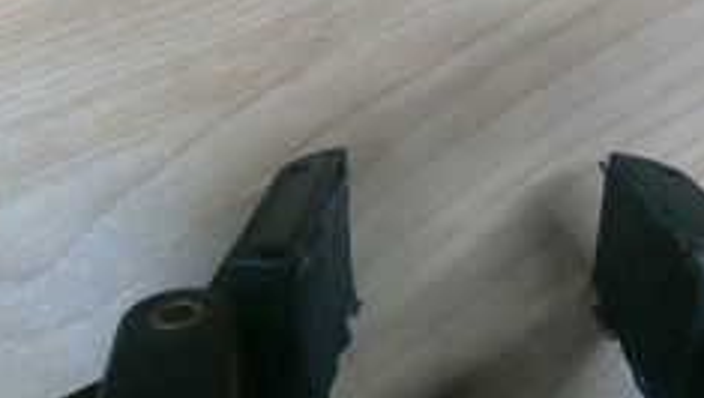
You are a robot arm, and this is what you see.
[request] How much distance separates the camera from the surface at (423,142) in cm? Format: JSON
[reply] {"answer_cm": 11.8}
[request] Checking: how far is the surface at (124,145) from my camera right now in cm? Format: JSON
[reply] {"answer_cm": 12.2}
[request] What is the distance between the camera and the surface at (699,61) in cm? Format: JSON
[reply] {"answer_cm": 11.9}
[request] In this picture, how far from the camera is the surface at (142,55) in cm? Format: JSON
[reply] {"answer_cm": 12.9}
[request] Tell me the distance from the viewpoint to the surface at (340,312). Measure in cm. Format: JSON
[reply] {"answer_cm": 9.0}
